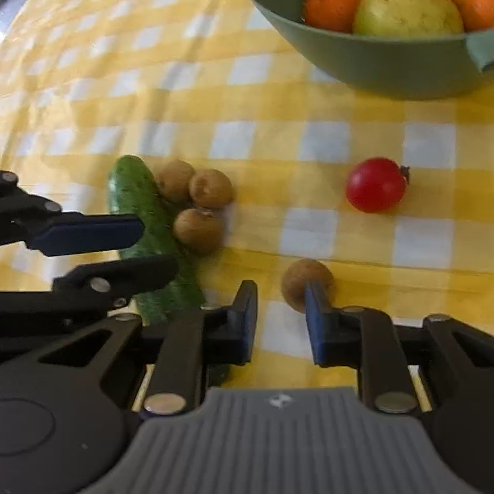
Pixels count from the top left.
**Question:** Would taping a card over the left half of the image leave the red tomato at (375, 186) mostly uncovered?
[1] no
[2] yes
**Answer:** 2

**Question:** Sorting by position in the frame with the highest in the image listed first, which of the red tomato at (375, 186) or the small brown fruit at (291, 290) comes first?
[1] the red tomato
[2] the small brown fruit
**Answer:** 1

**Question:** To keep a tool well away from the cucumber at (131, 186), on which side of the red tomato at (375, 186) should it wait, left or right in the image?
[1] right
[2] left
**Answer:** 1

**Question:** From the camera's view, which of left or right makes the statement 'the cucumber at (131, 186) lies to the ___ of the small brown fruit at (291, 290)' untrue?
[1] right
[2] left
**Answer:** 1

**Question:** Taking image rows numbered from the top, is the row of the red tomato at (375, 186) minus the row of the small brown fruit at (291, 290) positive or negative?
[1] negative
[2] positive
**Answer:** 1

